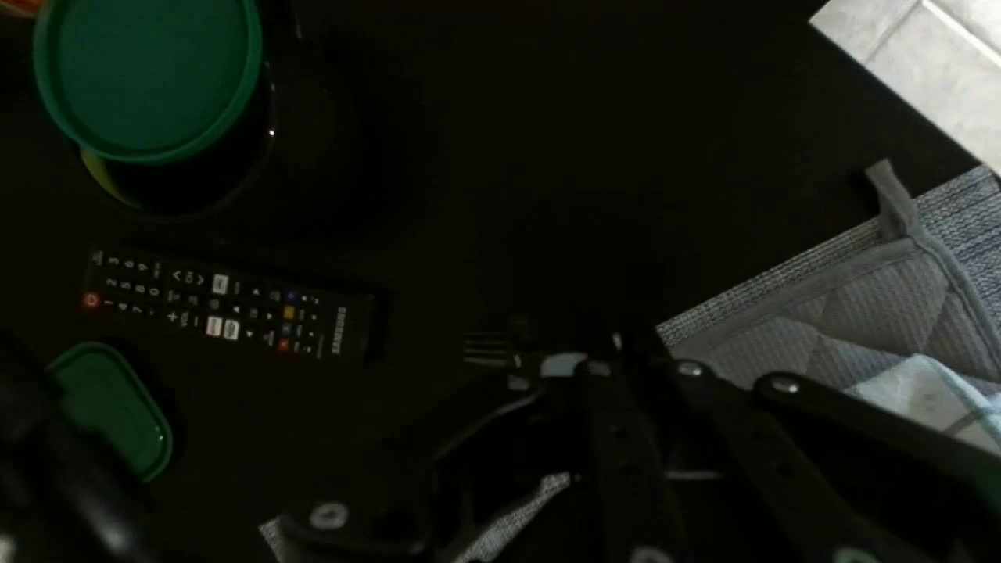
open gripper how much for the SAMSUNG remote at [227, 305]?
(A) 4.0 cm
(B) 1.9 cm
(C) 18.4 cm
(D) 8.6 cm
(A)
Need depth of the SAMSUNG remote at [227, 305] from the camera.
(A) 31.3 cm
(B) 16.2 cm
(A)
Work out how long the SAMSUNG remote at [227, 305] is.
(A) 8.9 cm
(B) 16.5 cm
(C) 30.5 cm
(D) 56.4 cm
(B)
